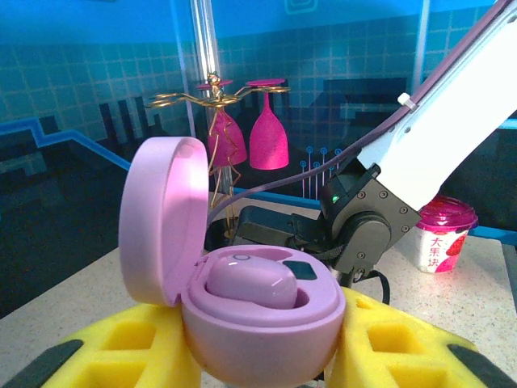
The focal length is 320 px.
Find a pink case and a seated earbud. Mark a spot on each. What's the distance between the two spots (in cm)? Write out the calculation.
Pink case: pixel (248, 343), depth ≈ 5.9 cm
Seated earbud: pixel (261, 280), depth ≈ 6.7 cm
Offset across the image ≈ 1.0 cm
Depth offset = 6.7 - 5.9 = 0.8 cm
Total distance = sqrt(offset across the image^2 + depth offset^2) = sqrt(1.0^2 + 0.8^2) = 1.3 cm
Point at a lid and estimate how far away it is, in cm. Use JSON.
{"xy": [146, 234], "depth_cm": 5.6}
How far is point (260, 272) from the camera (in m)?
0.069
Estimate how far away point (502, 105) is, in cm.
22.1
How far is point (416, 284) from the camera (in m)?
0.500
